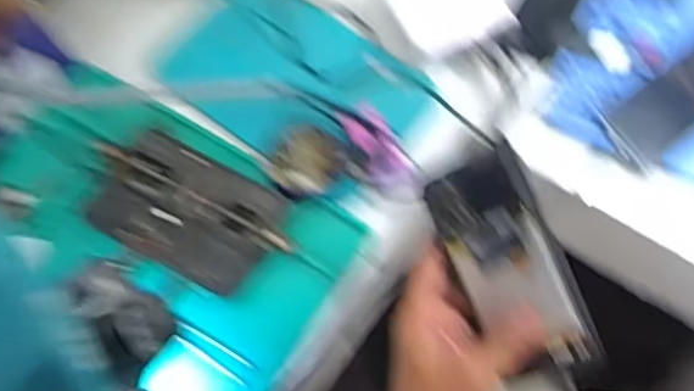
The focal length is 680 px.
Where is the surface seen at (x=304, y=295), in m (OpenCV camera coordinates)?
(-0.028, 0.075, 0.530)

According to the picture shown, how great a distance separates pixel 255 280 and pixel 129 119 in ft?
0.563

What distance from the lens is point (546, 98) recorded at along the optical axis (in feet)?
1.835

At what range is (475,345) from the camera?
1.494 feet

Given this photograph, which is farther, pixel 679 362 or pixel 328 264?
pixel 679 362

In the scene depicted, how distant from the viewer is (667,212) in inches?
20.56

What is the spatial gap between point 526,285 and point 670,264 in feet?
0.572

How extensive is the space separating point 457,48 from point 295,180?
6.85 inches

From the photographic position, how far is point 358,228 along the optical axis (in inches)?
21.13

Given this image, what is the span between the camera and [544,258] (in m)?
0.430

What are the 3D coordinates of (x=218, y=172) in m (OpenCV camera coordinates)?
(-0.096, -0.019, 0.553)

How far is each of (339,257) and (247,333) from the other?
0.086m

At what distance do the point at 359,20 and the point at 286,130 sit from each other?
4.82 inches

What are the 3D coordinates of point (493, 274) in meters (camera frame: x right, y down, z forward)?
(0.099, 0.052, 0.445)

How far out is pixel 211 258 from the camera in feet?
1.757

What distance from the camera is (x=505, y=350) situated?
1.475 ft

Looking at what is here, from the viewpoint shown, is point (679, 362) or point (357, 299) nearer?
point (357, 299)

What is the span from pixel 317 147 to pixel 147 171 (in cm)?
13.2

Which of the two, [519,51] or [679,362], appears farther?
[679,362]

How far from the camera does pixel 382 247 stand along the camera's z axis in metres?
0.531

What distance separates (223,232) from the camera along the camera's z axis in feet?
1.775
